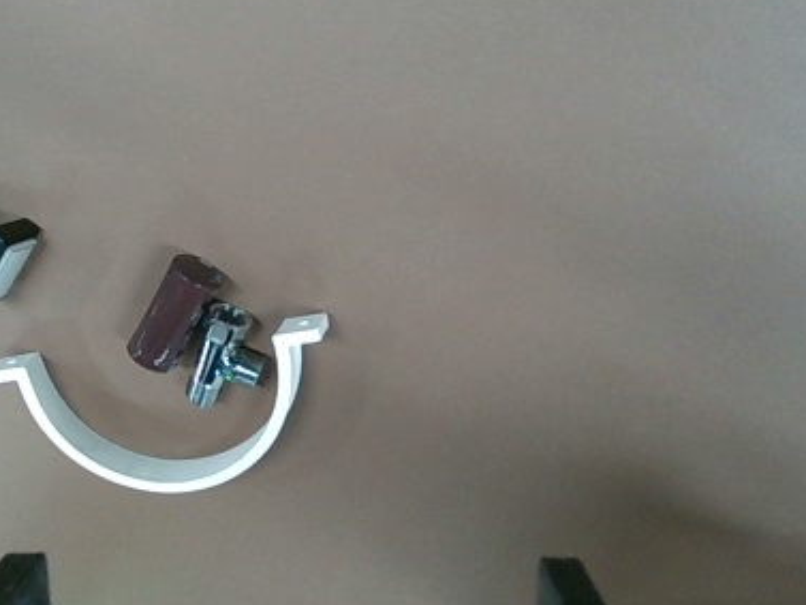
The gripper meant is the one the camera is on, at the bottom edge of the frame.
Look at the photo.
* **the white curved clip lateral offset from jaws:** Left by 11.3 centimeters.
